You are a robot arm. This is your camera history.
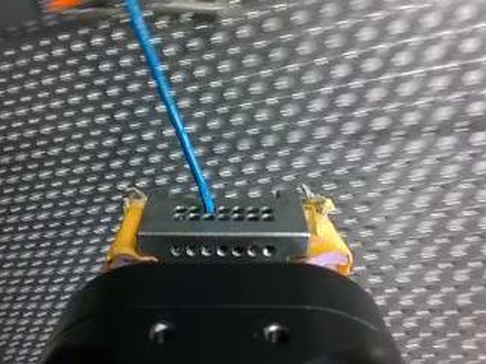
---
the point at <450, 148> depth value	12.4 in
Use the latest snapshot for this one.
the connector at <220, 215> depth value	4.5 in
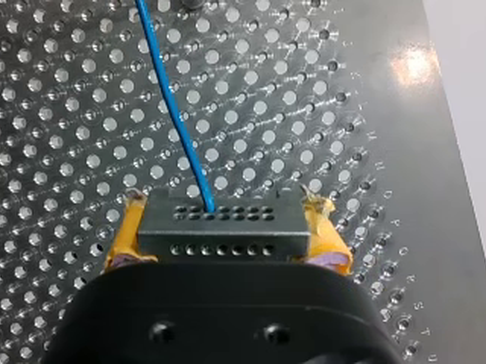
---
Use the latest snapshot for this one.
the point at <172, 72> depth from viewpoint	12.7 in
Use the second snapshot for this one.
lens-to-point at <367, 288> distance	13.4 in
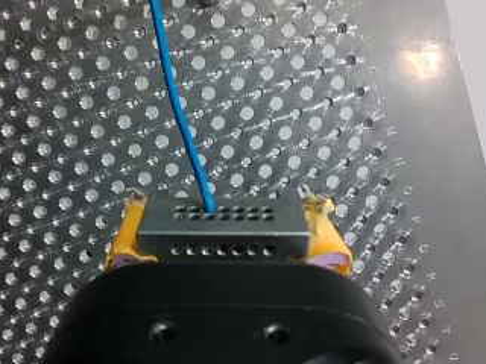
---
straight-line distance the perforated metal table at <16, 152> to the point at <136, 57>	4.2 in
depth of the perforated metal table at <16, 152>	12.4 in
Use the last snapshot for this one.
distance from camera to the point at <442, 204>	12.7 in
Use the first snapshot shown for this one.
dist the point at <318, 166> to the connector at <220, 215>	9.4 in
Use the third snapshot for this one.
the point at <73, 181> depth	12.4 in
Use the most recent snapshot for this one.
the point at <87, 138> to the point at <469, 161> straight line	10.3 in
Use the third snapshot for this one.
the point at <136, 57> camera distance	12.1 in
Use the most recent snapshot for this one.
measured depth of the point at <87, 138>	12.3 in
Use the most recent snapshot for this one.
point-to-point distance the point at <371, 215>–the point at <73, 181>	8.3 in
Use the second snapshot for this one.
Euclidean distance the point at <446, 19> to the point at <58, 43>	10.3 in
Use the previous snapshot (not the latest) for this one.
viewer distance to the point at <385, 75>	12.5 in
